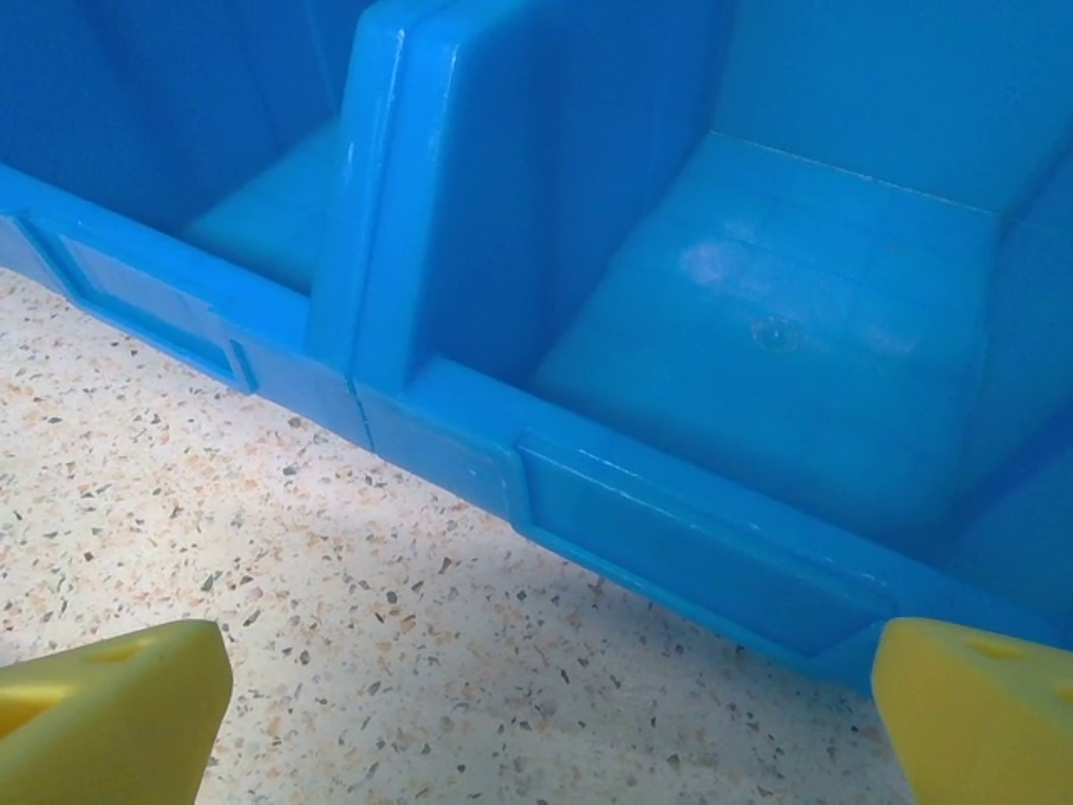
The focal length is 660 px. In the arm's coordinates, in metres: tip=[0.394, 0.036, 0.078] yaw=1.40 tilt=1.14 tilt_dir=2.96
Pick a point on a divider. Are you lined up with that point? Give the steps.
Divider: at (419, 202)
Going straight down, the gripper lands at: (537, 756)
Offset right in the picture ≈ -0.024 m
Offset up in the picture ≈ 0.075 m
Picture right, in the arm's axes = (cos(yaw), sin(yaw)) = (cos(1.40), sin(1.40)) = (0.170, 0.985)
Picture up, in the arm's axes = (-sin(yaw), cos(yaw)) = (-0.985, 0.170)
Move = offset right × picture right + offset up × picture up = -0.024 × (0.170, 0.985) + 0.075 × (-0.985, 0.170) = (-0.078, -0.011) m
Goal = tip + move = (0.394, 0.036) + (-0.078, -0.011) = (0.316, 0.025) m
Distance to move = √((-0.078)² + (-0.011)²) = 0.079 m
Lined up (within 0.02 m)? 0.079 ≥ 0.02, so no
